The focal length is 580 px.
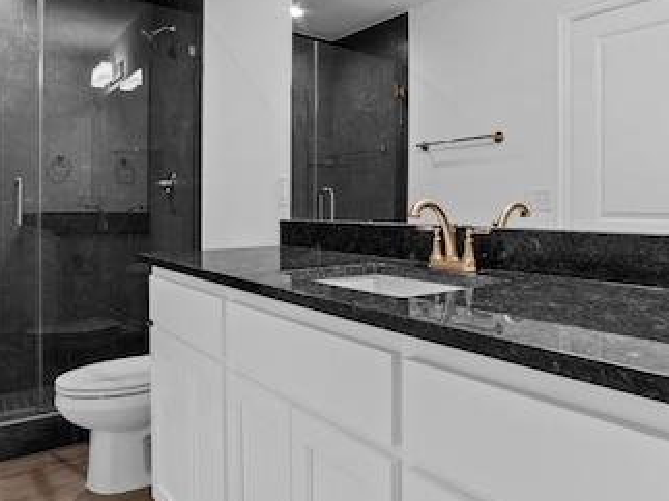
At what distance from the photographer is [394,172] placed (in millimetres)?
1732

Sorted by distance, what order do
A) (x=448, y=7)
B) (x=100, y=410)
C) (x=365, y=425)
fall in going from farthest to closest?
1. (x=100, y=410)
2. (x=448, y=7)
3. (x=365, y=425)

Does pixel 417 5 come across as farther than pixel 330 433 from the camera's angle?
Yes

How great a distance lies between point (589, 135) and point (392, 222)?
70 cm

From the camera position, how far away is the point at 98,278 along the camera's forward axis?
3.14 metres

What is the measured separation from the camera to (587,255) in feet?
3.95

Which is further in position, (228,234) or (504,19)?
(228,234)

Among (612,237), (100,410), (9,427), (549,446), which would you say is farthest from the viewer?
(9,427)

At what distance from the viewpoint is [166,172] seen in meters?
3.11

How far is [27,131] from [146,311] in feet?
3.56

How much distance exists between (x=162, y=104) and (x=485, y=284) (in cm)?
247

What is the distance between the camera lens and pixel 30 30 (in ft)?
9.63

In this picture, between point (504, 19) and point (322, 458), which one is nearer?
point (322, 458)

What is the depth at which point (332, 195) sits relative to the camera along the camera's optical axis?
80.7 inches

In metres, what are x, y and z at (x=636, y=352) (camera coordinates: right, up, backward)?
(0.32, -0.11, -0.61)

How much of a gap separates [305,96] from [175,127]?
1.18m

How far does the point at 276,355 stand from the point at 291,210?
1147 millimetres

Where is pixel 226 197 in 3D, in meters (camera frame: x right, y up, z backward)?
(-0.47, 0.24, -2.62)

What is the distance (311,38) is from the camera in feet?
6.74

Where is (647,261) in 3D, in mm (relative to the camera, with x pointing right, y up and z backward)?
(605, -20, -1094)

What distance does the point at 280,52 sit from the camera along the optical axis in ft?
7.25

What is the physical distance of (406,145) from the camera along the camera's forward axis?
167 centimetres

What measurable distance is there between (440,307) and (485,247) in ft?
1.85
